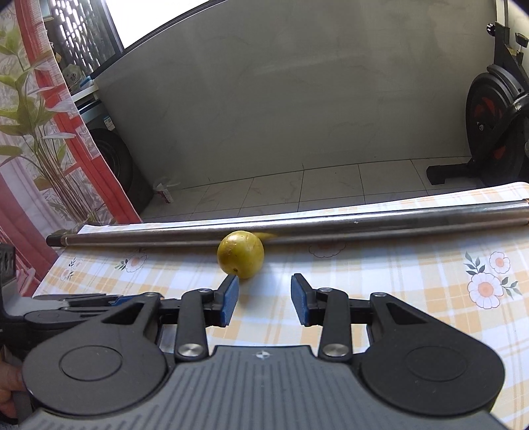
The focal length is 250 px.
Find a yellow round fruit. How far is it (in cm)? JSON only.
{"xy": [240, 254], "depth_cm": 22.7}
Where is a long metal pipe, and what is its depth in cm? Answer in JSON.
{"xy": [331, 223], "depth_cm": 23.7}
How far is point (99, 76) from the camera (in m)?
1.124
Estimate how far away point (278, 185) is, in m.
1.290
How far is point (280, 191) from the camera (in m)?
1.243
